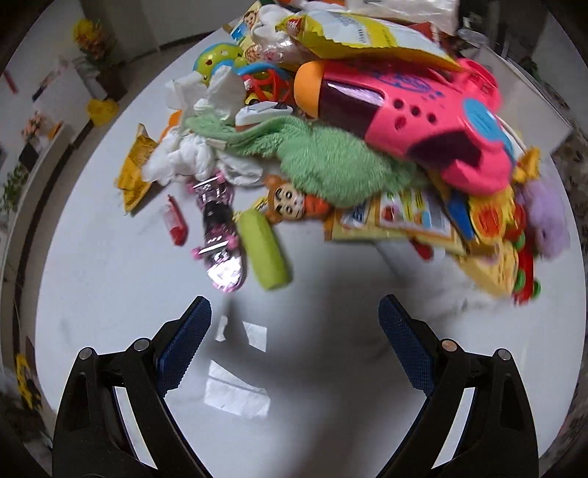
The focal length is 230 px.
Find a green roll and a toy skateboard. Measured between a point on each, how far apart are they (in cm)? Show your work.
Green roll: pixel (266, 250), depth ≈ 13.1 cm
Toy skateboard: pixel (221, 235), depth ≈ 14.1 cm
Offset across the image ≈ 3.3 cm
Depth offset = 14.1 − 13.1 = 1.0 cm
Straight-line distance = √(offset across the image² + depth offset²) = √(3.3² + 1.0²) = 3.4 cm
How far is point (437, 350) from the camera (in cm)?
6.2
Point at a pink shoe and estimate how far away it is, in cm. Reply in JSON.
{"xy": [423, 121], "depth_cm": 6.9}
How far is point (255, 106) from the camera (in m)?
0.116
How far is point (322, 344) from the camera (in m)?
0.124
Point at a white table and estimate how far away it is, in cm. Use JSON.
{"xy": [110, 294], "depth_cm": 13.5}
